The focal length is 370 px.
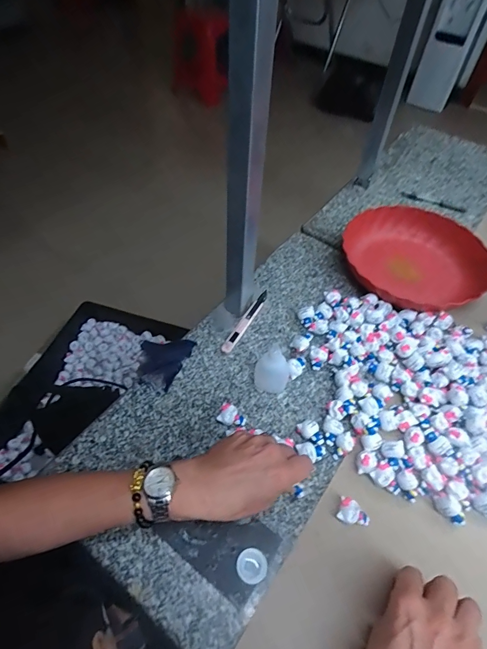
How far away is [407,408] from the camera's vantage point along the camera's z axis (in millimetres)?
484

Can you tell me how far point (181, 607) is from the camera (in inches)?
14.25

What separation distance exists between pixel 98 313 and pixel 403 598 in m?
0.844

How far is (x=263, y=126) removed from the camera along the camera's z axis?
0.393m

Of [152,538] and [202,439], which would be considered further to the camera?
[202,439]

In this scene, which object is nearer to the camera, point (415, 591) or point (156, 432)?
point (415, 591)

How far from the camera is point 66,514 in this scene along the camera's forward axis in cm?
33.1

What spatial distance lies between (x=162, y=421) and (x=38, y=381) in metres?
0.521

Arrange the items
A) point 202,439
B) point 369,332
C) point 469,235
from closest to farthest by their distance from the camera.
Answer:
1. point 202,439
2. point 369,332
3. point 469,235

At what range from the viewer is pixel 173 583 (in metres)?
0.374

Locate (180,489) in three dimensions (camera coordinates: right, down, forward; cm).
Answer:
(-5.9, 15.3, 34.1)

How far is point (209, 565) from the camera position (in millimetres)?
368

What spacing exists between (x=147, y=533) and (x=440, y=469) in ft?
1.116

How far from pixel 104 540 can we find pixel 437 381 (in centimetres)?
45.3

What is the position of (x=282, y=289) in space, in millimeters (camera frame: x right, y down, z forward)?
(66, -60, 624)

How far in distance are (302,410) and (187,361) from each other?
173mm

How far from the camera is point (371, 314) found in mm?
565

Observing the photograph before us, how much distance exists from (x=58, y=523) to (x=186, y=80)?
0.816 meters

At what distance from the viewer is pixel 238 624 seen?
1.163ft

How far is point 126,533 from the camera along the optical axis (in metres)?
0.398

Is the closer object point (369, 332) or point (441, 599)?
point (441, 599)

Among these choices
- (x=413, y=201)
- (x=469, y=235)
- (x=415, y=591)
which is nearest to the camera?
(x=415, y=591)

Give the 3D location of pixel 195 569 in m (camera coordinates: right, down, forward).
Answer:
(-0.050, 0.252, 0.378)
